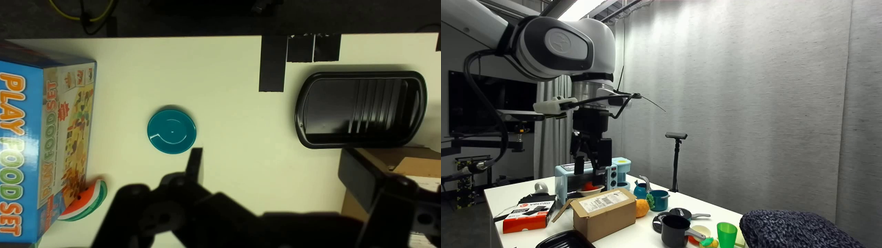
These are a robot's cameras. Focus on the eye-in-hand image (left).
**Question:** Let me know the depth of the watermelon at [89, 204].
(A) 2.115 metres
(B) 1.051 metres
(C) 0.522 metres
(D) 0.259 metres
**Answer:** (C)

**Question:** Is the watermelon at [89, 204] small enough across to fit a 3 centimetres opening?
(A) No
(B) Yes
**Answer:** (A)

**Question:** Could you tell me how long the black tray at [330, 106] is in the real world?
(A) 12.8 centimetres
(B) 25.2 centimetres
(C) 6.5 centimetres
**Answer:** (B)

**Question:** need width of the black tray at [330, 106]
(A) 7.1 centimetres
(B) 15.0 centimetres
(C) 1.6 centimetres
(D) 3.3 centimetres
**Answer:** (B)

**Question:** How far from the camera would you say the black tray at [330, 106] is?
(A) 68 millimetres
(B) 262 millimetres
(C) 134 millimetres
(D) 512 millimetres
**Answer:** (D)

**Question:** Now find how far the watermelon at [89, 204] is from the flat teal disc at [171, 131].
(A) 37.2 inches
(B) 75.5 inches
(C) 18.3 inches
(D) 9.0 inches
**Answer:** (D)

